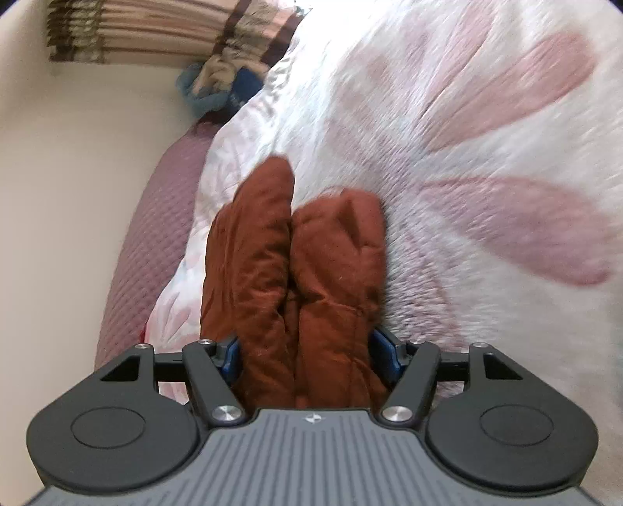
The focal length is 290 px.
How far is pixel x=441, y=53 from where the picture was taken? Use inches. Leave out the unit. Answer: 6.7
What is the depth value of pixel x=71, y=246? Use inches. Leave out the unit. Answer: 48.6
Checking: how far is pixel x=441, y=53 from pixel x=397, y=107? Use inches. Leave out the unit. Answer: 2.5
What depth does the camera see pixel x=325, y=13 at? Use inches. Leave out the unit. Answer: 26.5
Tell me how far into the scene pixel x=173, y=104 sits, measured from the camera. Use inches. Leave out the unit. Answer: 68.2
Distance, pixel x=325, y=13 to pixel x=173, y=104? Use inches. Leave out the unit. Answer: 60.9
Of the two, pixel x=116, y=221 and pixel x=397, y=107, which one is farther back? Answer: pixel x=116, y=221
